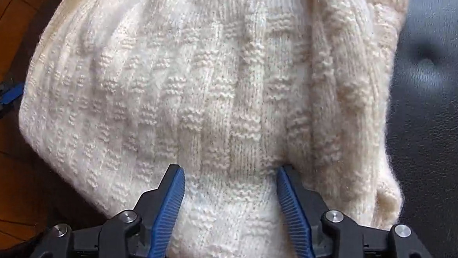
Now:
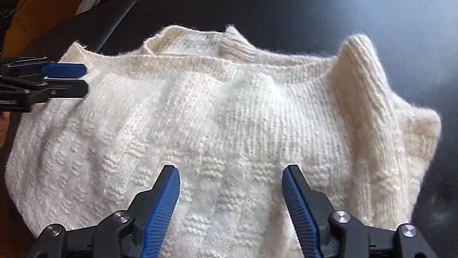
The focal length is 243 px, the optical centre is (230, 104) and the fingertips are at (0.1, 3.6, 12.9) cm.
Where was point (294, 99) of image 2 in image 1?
out of view
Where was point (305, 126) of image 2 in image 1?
out of view
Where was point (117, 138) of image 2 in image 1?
[111, 38]
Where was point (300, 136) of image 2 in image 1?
out of view
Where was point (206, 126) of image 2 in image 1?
[186, 8]
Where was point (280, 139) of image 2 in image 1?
[246, 0]
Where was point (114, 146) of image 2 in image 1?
[109, 44]
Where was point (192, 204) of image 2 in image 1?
[170, 68]
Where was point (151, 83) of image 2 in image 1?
out of view
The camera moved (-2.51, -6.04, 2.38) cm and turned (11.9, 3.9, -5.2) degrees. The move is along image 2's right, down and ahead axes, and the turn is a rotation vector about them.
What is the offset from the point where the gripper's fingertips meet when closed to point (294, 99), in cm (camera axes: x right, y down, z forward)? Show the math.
In image 1: out of view, so can't triangulate
Estimated depth ≈ 15.8 cm
Right of the camera = (x - centre x) × depth / focal length = (294 - 230) × 15.8 / 243 = 4.2 cm
Down from the camera = (y - centre y) × depth / focal length = (99 - 104) × 15.8 / 243 = -0.3 cm
From the fingertips = (right, down, depth) - fingertips = (4.2, -0.3, 15.8) - (0.1, 3.6, 12.9) = (4.1, -3.9, 2.9) cm
Would the fingertips close on that exact spot? no
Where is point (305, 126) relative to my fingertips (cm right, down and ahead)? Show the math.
In image 1: out of view, so can't triangulate
Estimated depth ≈ 14.0 cm
Right of the camera ≈ 4.5 cm
Down from the camera ≈ 1.3 cm
From the fingertips = (right, down, depth) - fingertips = (4.5, 1.3, 14.0) - (0.1, 3.6, 12.9) = (4.4, -2.3, 1.1) cm
Would the fingertips close on that exact spot? no
